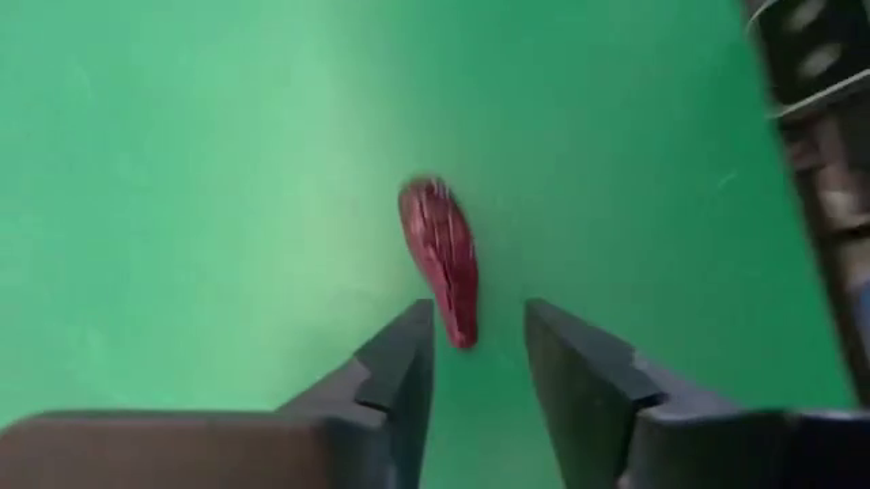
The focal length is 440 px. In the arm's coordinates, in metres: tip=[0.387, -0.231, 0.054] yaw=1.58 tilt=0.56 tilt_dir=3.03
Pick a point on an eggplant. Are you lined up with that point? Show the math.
Eggplant: pixel (441, 258)
Spot straight below the gripper: (458, 331)
Offset right in the picture ≈ -0.007 m
Offset up in the picture ≈ 0.024 m
Picture right, in the arm's axes = (cos(yaw), sin(yaw)) = (cos(1.58), sin(1.58)) = (-0.009, 1.000)
Picture up, in the arm's axes = (-sin(yaw), cos(yaw)) = (-1.000, -0.009)
Move = offset right × picture right + offset up × picture up = -0.007 × (-0.009, 1.000) + 0.024 × (-1.000, -0.009) = (-0.024, -0.007) m
New position = tip + move = (0.387, -0.231) + (-0.024, -0.007) = (0.363, -0.238) m
Length of the move = √((-0.024)² + (-0.007)²) = 0.025 m
Lined up (within 0.02 m)? 0.025 ≥ 0.02, so no
